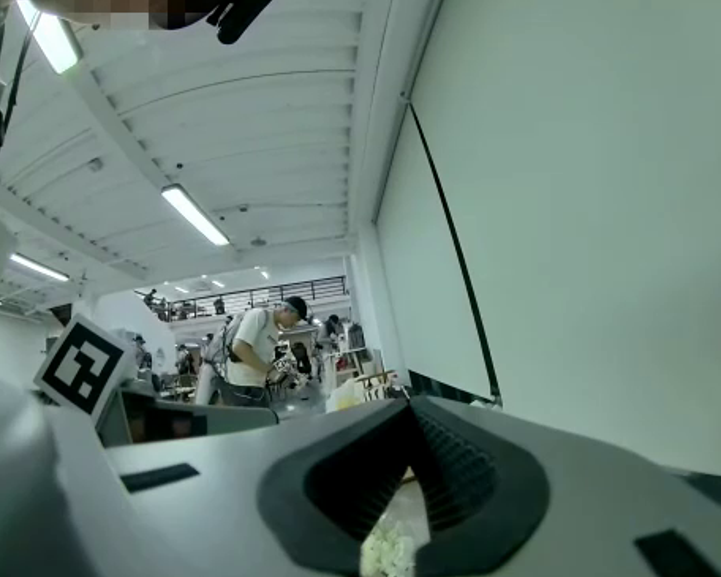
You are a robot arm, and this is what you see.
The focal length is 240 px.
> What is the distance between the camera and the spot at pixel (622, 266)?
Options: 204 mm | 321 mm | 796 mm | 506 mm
321 mm
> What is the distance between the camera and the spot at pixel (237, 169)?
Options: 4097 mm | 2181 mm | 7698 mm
2181 mm
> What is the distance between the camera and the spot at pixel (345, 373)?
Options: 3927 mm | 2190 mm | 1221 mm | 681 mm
3927 mm
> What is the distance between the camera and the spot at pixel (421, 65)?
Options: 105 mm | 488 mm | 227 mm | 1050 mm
1050 mm
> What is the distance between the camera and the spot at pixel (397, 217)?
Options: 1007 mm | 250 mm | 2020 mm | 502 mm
2020 mm
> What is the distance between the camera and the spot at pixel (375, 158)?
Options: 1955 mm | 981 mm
1955 mm
